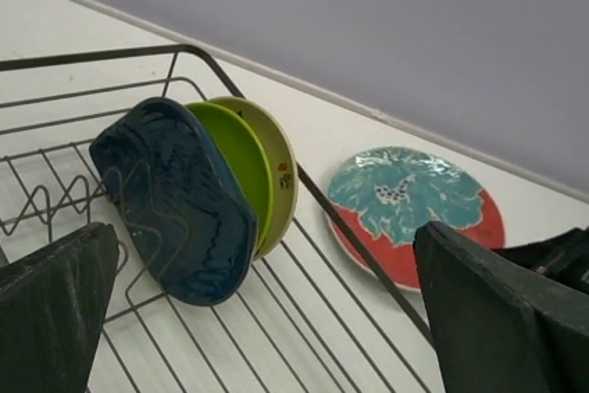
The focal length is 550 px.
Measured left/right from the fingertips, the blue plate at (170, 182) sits 8.2 cm to the left.
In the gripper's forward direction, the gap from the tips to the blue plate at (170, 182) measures 17.2 cm.
